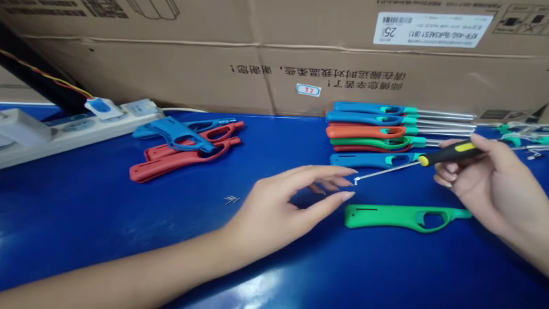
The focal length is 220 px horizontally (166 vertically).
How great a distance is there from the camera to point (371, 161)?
1.028ft

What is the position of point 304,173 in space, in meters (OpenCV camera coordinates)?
(0.029, 0.024, 0.213)

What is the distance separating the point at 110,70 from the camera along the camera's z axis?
474 millimetres

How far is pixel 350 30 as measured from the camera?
0.897 feet

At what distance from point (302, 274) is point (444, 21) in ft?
1.431

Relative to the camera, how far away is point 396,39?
0.260 metres

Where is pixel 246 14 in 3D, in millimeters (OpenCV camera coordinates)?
(-35, -241, 296)

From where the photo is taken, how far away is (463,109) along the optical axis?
336 mm

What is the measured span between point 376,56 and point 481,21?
0.138 m

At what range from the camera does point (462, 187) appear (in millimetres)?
213

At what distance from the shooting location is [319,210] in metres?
0.216

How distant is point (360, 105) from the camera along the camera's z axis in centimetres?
36.9

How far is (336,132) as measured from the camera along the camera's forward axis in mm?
319

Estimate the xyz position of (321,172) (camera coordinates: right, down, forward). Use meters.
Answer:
(0.045, 0.023, 0.211)

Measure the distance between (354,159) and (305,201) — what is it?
0.112 metres

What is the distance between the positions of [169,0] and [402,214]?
457mm

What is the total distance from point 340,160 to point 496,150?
196mm

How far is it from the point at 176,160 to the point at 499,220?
41.3 cm
